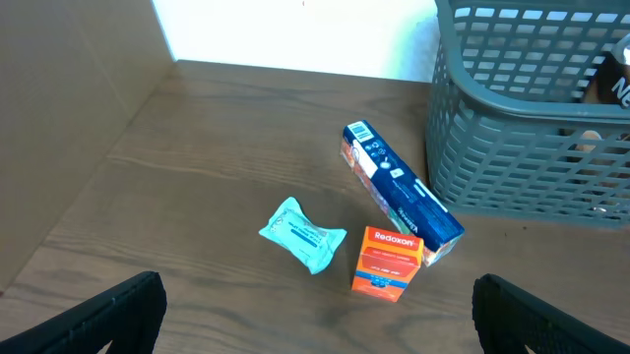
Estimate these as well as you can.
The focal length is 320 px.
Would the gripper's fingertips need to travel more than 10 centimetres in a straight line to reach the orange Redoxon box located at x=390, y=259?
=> yes
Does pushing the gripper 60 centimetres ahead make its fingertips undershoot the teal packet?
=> no
